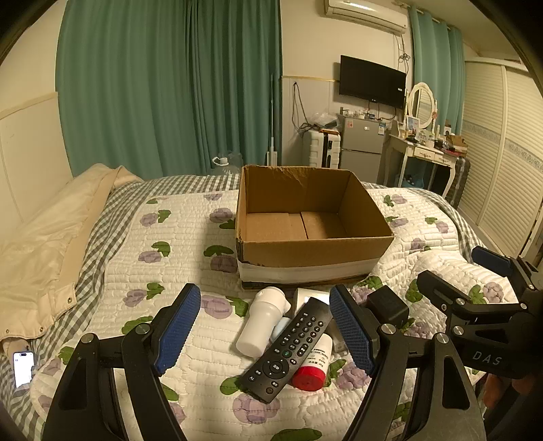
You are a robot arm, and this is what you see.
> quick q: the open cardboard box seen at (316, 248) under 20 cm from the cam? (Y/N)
N
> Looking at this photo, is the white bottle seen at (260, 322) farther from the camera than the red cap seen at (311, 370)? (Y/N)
Y
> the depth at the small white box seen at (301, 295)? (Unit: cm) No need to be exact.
Maybe 29 cm.
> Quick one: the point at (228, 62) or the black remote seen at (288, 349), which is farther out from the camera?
Looks like the point at (228, 62).
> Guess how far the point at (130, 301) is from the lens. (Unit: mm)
That's 257 mm.
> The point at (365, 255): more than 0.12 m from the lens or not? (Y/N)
Y
